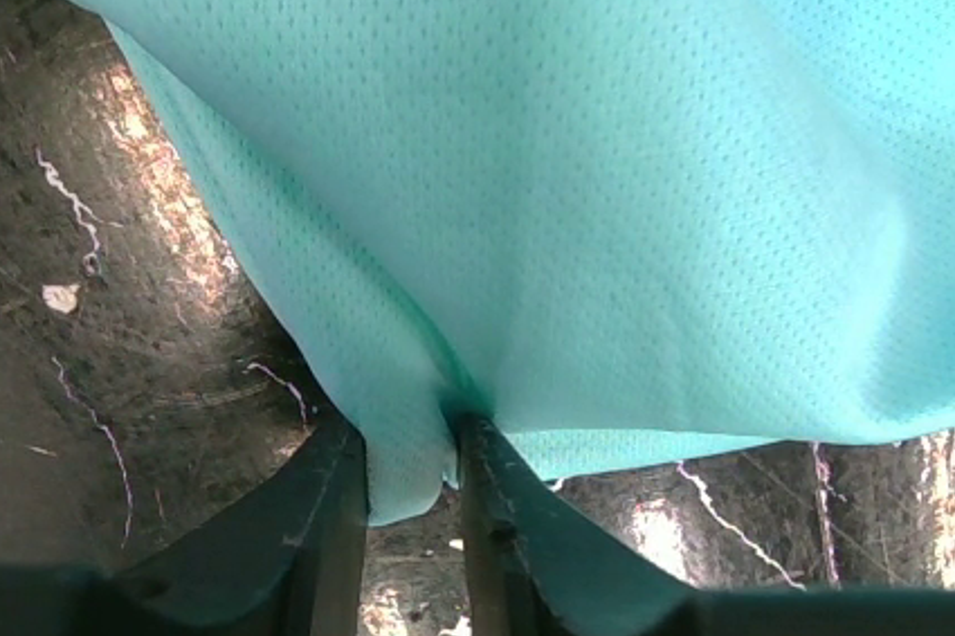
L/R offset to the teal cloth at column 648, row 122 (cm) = 3.1 to the right
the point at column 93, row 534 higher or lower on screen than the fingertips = lower
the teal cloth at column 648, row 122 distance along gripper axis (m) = 0.012
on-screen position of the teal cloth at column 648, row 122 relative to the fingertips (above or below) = above
